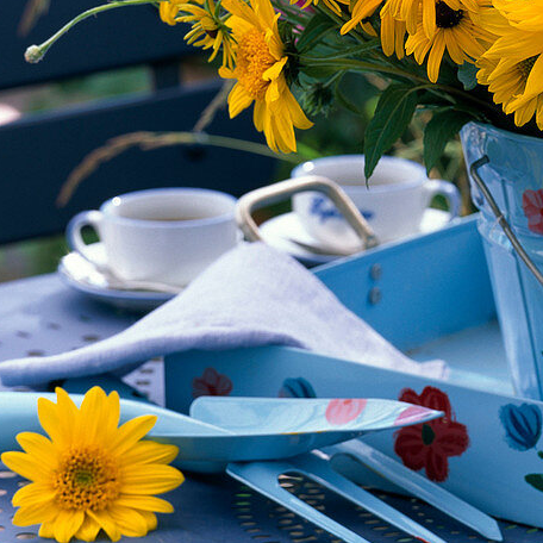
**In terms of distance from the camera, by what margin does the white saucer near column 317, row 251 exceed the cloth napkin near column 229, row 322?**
0.32 m

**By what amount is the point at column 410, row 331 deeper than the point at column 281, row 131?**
0.29 m

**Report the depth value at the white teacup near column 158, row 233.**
1.42 m

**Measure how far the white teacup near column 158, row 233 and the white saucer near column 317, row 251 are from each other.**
0.13 m

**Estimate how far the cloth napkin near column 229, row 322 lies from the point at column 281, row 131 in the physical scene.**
0.20 m

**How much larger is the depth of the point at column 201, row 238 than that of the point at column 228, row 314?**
0.24 m

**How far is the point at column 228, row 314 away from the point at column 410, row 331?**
0.16 m

